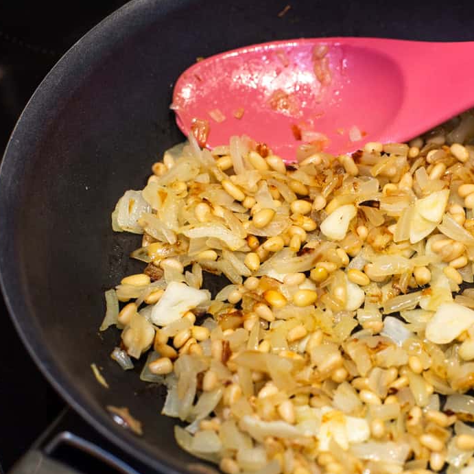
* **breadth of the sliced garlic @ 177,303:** 1.3 cm
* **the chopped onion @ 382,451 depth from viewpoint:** 35.2 cm
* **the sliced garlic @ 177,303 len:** 2.3 cm
